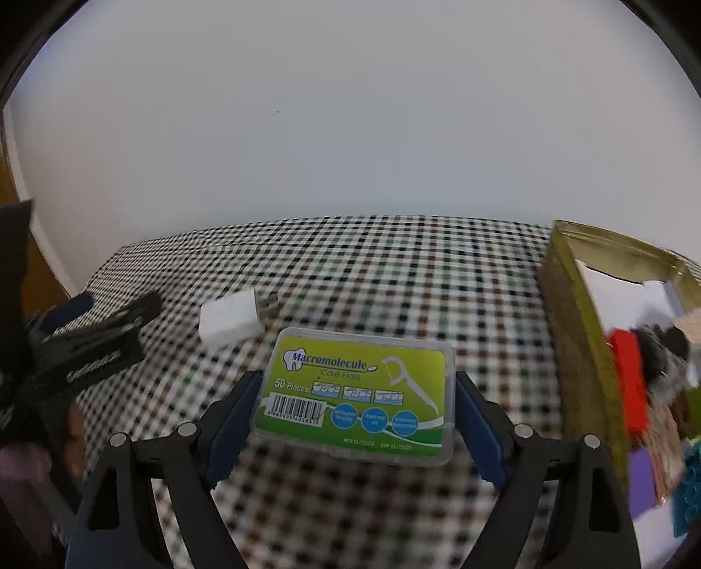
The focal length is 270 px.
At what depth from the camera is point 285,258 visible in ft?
1.00

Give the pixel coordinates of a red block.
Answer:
[629, 381]

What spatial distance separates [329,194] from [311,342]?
0.28 m

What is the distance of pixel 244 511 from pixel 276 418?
9.8 centimetres

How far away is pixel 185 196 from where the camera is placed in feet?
1.22

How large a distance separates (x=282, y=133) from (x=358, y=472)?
0.37 m

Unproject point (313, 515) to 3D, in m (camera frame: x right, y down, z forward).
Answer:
(-0.024, 0.128, 0.118)

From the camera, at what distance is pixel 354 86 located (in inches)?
9.23

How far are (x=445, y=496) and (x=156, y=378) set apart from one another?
259mm

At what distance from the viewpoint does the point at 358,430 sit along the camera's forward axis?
3.50 inches

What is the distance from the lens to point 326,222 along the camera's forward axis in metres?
0.36

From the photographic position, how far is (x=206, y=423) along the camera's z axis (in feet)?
0.24

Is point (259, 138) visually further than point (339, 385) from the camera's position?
Yes

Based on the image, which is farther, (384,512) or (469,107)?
(469,107)

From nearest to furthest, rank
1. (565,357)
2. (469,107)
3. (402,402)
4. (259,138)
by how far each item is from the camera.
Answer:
(402,402) → (565,357) → (469,107) → (259,138)

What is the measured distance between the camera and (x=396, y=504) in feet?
0.39

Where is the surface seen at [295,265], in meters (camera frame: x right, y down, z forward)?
(-0.064, -0.035, 0.294)

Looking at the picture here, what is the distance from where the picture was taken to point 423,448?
82mm
